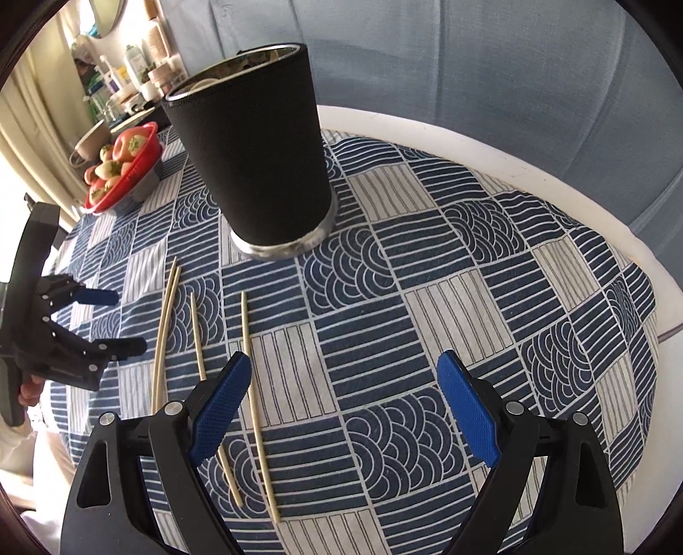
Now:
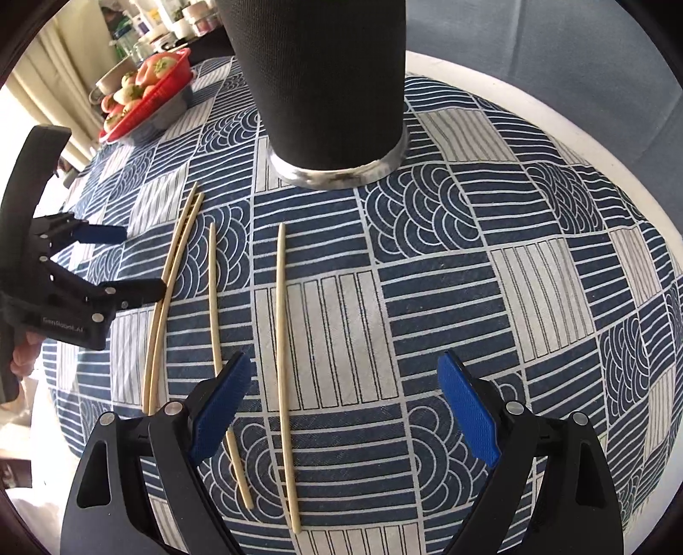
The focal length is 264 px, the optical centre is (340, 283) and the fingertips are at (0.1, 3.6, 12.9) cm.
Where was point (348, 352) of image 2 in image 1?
[296, 382]
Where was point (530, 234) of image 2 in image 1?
[442, 272]
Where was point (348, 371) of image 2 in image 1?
[298, 395]
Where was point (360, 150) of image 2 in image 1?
[297, 225]
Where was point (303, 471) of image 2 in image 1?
[275, 472]
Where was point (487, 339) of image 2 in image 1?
[404, 363]
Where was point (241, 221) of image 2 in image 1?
[214, 290]
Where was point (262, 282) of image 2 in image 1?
[233, 337]
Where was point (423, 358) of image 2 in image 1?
[352, 382]
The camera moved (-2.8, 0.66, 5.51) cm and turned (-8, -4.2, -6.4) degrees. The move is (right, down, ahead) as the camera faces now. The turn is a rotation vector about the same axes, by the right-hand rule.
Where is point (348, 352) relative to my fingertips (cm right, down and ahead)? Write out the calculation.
Same point in image 1: (296, 382)
Lens distortion: too large to triangulate
Depth by eye: about 13.4 cm
Right of the camera = (x - centre x) * depth / focal length = (348 - 340) * 13.4 / 264 = 0.4 cm
Down from the camera = (y - centre y) * depth / focal length = (352 - 283) * 13.4 / 264 = 3.5 cm
From the fingertips = (right, down, depth) - fingertips = (0.4, 3.5, 13.4) - (0.1, 3.6, 12.9) = (0.3, -0.1, 0.5) cm
Would the fingertips close on that exact spot? yes
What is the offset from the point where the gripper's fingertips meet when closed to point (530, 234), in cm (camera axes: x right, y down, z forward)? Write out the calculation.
Same point in image 1: (442, 272)
Lens distortion: too large to triangulate
Depth by eye: about 14.4 cm
Right of the camera: about 13.0 cm
Down from the camera: about -3.4 cm
From the fingertips = (right, down, depth) - fingertips = (13.0, -3.4, 14.4) - (0.1, 3.6, 12.9) = (12.9, -7.0, 1.5) cm
Would the fingertips close on that exact spot? no
